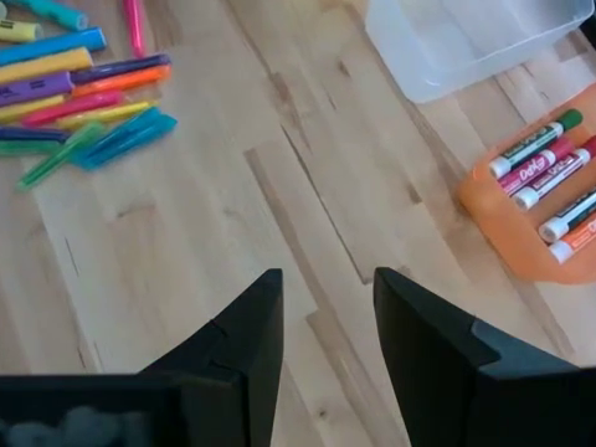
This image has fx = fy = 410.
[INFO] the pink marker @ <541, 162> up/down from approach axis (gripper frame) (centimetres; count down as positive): 2.5
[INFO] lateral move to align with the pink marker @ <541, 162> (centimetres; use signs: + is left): -21.7
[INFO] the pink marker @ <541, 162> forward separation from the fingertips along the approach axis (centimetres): 27.7
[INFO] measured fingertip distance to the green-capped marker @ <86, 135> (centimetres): 32.2
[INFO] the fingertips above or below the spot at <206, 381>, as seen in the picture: above
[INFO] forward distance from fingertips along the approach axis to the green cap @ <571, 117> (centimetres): 30.8
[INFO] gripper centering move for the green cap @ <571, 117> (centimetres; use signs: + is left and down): -25.6, -1.2
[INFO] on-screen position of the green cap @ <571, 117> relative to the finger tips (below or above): above
